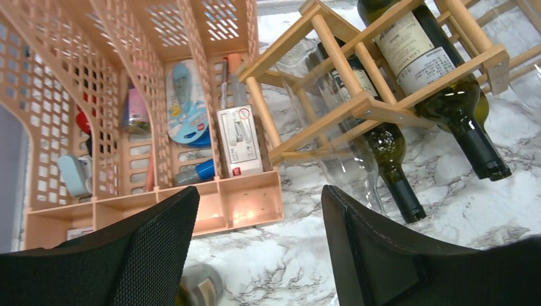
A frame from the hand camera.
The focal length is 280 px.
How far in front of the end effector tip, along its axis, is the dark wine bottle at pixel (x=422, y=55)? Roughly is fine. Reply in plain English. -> The axial distance from the jaws to the dark wine bottle at pixel (x=422, y=55) is 22 centimeters.
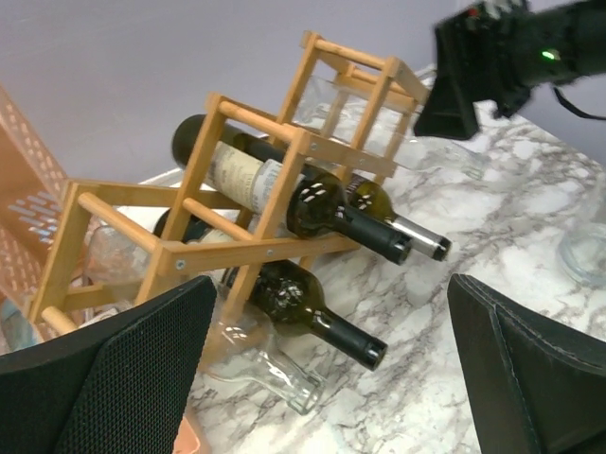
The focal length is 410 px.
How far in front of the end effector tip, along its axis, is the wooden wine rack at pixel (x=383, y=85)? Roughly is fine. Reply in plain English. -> The axial distance from the jaws to the wooden wine rack at pixel (x=383, y=85) is 32 centimeters.
